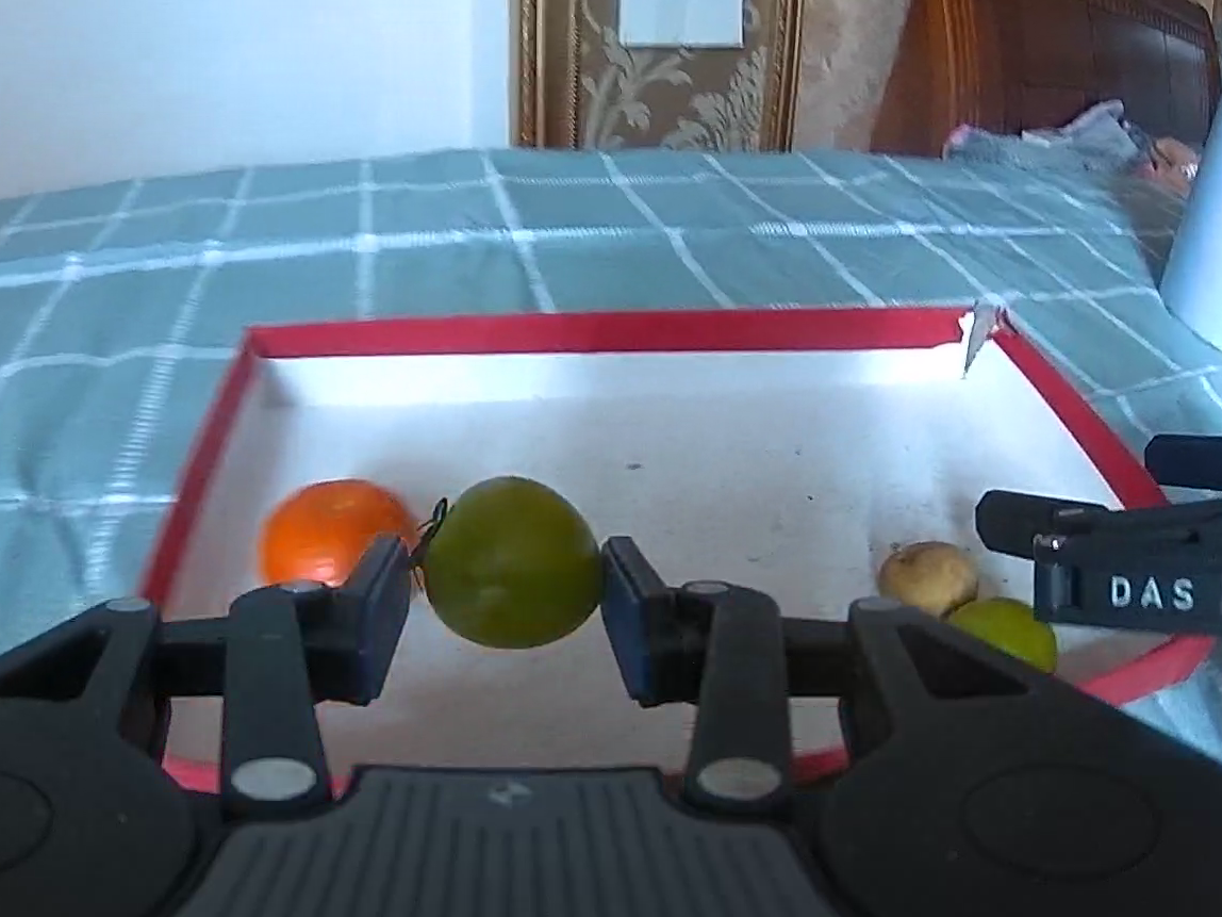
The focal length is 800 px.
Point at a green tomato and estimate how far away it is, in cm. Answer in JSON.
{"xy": [514, 557], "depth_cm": 13.0}
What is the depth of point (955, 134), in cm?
94.2
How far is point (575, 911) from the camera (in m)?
0.046
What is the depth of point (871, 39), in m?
1.023
